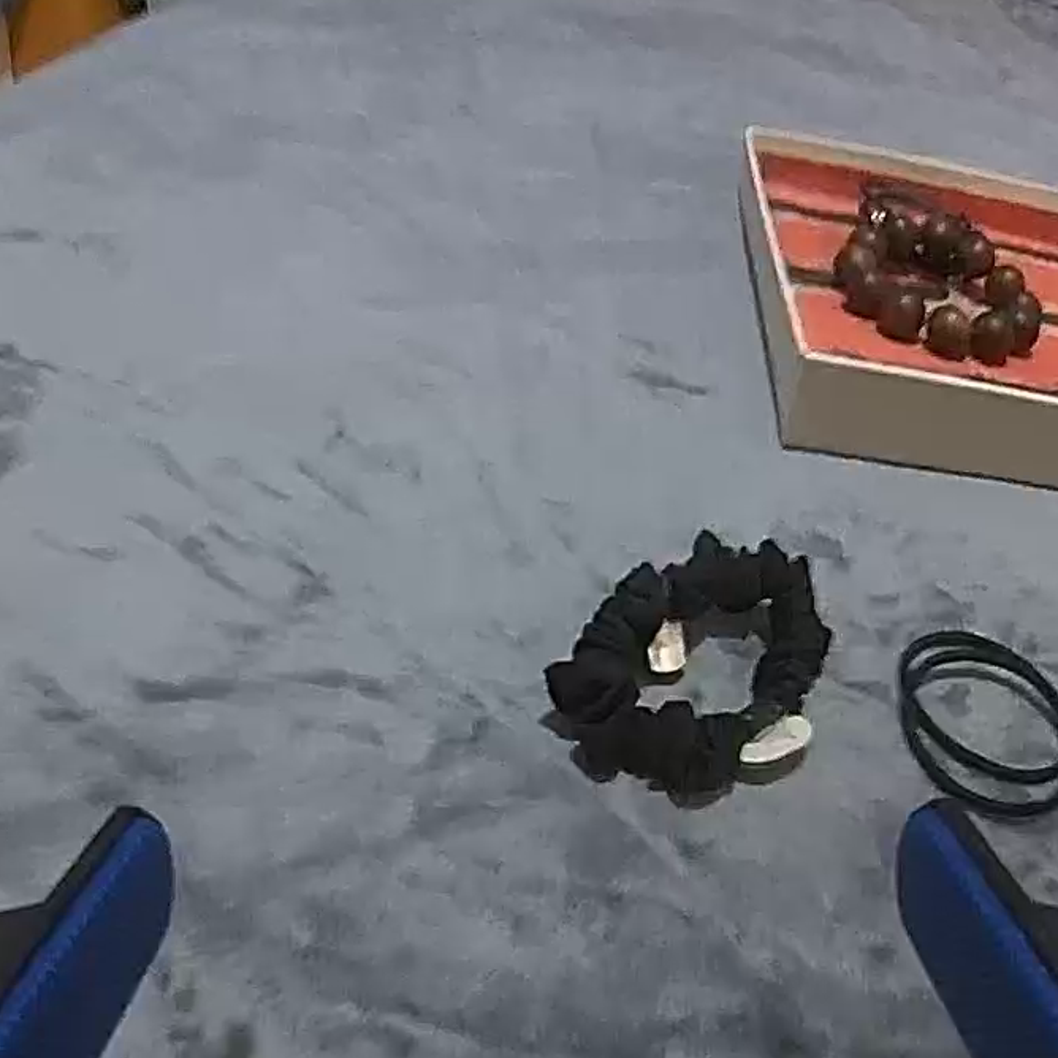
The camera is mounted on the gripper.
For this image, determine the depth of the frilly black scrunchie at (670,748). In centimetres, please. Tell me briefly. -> The estimated depth of the frilly black scrunchie at (670,748) from the camera is 20.7 cm.
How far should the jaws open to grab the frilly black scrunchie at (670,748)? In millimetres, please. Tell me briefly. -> To grasp the frilly black scrunchie at (670,748), the gripper must open about 48 mm.
